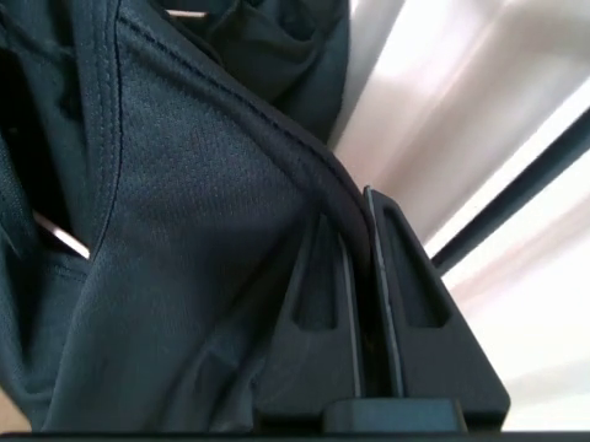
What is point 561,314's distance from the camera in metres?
0.599

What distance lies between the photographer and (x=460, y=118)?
0.477 metres

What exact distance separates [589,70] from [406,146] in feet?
0.735

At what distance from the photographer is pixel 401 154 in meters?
0.553

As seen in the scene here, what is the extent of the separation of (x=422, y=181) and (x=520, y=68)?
202 mm

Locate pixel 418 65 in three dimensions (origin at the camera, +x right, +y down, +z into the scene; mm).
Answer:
(147, -185, 461)

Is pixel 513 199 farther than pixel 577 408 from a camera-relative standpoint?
No

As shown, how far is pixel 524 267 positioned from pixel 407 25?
1.320 feet

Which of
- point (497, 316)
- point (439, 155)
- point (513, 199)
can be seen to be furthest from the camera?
point (497, 316)

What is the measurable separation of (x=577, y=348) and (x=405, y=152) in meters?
0.439

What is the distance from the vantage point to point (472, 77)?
0.439 metres

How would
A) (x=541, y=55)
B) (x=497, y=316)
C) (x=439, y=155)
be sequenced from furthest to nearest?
(x=497, y=316)
(x=439, y=155)
(x=541, y=55)

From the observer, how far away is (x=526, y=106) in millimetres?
431

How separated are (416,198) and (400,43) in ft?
0.770

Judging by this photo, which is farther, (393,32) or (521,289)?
(521,289)

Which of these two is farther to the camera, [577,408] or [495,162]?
[577,408]

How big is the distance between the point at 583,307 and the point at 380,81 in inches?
17.88

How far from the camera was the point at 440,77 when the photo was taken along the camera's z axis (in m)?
0.458

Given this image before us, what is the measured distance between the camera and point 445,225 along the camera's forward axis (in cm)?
61.6

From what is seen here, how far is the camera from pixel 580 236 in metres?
0.504

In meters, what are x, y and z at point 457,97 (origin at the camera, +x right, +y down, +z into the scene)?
(0.196, -0.149, 0.463)

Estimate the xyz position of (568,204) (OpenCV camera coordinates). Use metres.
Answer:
(0.357, -0.022, 0.490)

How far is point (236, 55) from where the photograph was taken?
46.2cm
